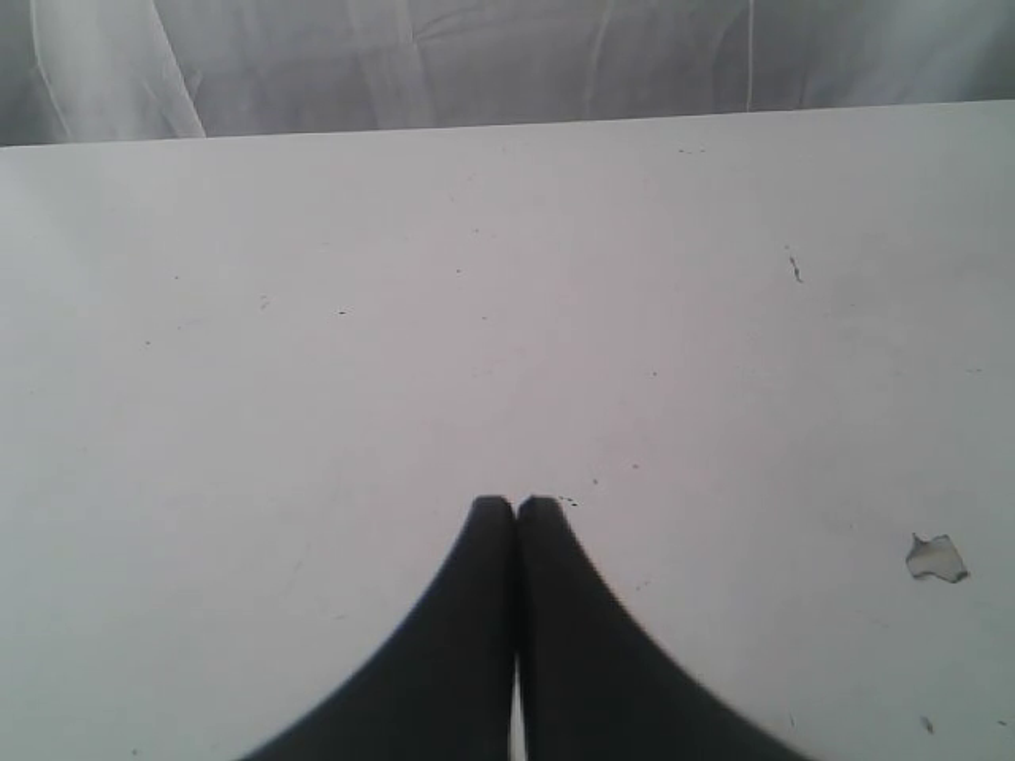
Q1. Looking at the paper scrap located at (938, 555), how wide is it? Give it in cm. Roughly is fine.
A1. 2 cm

Q2. How far is the paper scrap located at (938, 555) from me, looking through this camera? Give it in cm. Roughly is fine.
A2. 30 cm

